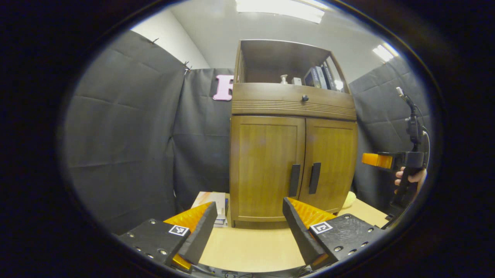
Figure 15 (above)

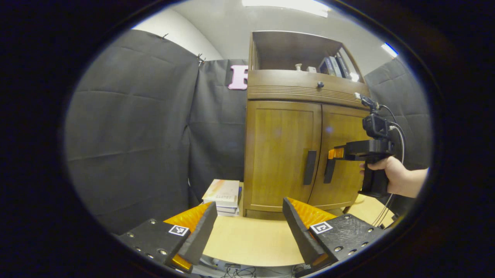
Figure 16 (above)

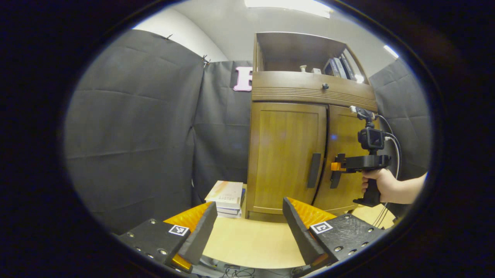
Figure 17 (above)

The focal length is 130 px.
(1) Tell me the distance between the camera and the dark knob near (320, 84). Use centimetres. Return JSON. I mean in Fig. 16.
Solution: {"value_cm": 37.1}
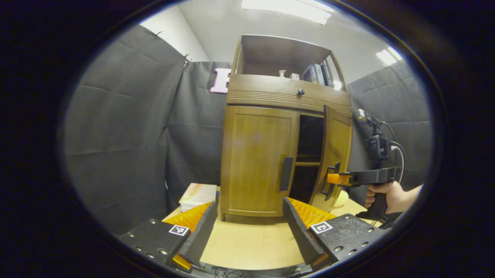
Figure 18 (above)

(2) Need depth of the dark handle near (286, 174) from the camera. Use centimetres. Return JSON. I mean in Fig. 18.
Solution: {"value_cm": 42.8}
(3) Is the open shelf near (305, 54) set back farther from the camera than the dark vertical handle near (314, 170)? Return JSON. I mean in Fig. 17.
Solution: {"value": true}
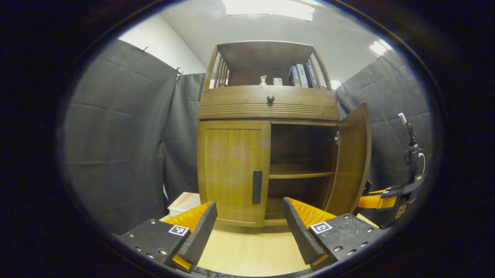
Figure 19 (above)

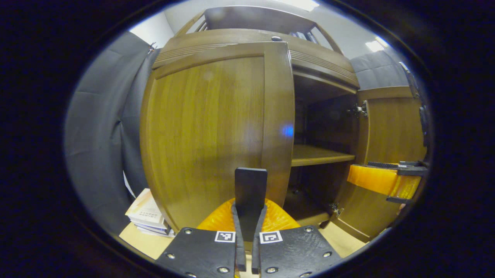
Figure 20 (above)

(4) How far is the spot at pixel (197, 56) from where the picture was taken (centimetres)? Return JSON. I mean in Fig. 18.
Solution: {"value_cm": 163.2}
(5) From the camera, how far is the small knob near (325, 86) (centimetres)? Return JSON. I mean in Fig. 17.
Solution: {"value_cm": 35.9}
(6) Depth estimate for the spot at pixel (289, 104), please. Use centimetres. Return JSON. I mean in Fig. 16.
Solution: {"value_cm": 42.7}
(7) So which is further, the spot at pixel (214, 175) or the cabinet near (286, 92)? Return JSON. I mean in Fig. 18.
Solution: {"value": "spot at pixel (214, 175)"}
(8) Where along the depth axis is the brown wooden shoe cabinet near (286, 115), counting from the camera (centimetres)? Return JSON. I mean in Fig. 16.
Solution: {"value_cm": 43.5}
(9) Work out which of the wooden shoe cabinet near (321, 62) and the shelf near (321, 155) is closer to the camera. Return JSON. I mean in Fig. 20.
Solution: {"value": "wooden shoe cabinet"}
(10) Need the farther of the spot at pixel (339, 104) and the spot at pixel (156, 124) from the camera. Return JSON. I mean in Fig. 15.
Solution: {"value": "spot at pixel (156, 124)"}
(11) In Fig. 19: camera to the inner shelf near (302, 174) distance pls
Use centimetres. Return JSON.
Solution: {"value_cm": 45.7}
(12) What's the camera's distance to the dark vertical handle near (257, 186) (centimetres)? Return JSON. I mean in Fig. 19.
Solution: {"value_cm": 41.4}
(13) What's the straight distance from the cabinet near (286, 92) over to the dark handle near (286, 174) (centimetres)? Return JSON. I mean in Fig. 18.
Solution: {"value_cm": 36.5}
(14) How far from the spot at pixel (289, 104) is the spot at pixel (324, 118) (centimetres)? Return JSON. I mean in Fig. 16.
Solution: {"value_cm": 15.1}
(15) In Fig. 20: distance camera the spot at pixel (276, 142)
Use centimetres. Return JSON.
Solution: {"value_cm": 13.6}
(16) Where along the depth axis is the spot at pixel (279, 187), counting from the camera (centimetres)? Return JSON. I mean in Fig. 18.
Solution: {"value_cm": 46.6}
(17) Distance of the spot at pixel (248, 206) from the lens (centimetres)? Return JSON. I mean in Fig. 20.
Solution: {"value_cm": 11.0}
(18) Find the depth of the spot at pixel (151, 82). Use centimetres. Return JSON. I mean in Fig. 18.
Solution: {"value_cm": 65.7}
